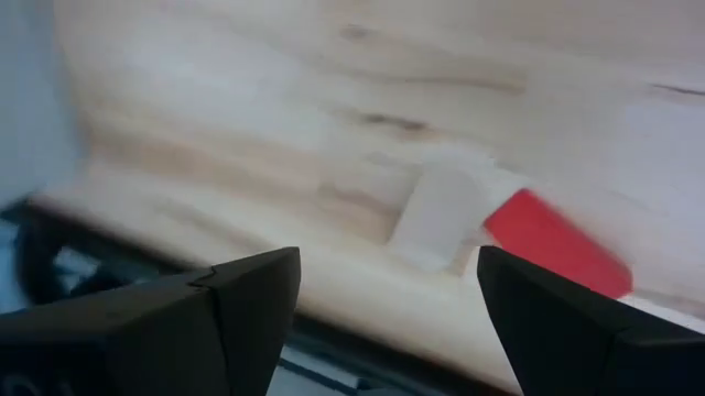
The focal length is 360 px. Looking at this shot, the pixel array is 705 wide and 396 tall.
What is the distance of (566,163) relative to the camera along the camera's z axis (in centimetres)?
14.7

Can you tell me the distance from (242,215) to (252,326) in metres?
0.151

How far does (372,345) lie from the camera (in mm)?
230

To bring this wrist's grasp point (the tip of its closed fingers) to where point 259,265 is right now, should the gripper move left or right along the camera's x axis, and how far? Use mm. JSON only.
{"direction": "left", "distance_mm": 34}

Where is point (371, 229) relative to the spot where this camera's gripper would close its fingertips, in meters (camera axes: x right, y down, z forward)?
(-0.002, -0.004, 0.081)

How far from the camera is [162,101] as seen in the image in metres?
0.195

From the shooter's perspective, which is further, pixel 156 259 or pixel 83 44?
pixel 156 259

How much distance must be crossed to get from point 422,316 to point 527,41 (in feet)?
0.490

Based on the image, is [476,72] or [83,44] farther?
[83,44]

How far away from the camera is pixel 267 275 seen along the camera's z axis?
0.085 meters

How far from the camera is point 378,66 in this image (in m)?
0.152

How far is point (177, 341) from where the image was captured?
50 mm

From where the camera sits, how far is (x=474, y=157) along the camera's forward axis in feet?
0.517

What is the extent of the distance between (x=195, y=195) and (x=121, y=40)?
0.298 ft

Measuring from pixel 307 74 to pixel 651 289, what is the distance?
0.604ft

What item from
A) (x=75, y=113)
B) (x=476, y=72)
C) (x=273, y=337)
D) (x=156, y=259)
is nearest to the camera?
(x=273, y=337)

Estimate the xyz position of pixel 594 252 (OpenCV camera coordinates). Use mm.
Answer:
(107, 23, 160)

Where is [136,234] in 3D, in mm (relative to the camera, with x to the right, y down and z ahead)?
(-158, 24, 254)

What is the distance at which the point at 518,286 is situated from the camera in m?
0.083

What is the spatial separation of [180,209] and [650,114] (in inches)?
9.66

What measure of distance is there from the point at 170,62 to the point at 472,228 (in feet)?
0.571

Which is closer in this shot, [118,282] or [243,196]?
[243,196]

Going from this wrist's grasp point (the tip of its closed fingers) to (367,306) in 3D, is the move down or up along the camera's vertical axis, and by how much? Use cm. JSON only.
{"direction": "down", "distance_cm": 4.4}

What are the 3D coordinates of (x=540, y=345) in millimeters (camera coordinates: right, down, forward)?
(40, 31, 76)

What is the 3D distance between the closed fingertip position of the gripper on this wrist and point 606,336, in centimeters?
6.0

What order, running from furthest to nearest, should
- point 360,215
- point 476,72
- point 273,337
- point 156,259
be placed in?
point 156,259, point 360,215, point 476,72, point 273,337

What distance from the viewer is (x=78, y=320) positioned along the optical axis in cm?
4.5
